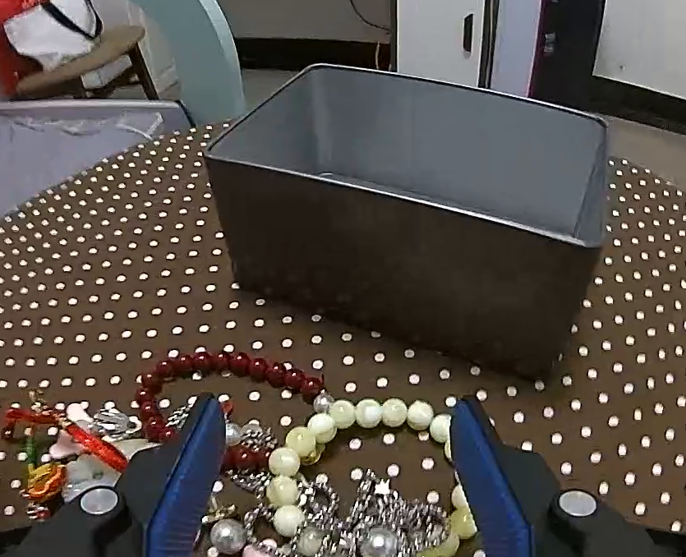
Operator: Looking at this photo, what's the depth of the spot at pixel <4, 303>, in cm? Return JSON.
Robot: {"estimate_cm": 22.0}
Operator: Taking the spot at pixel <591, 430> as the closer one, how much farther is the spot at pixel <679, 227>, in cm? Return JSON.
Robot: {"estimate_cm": 7.6}
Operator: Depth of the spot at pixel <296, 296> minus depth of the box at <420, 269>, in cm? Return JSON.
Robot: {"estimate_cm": 4.1}
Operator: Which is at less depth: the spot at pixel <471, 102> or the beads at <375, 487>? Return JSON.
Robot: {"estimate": "beads at <375, 487>"}
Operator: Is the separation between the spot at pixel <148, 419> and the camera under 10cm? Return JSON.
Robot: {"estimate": false}
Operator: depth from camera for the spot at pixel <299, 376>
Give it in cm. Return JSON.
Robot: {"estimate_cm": 17.9}
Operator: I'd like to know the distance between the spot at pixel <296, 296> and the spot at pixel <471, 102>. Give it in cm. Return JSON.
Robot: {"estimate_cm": 11.4}
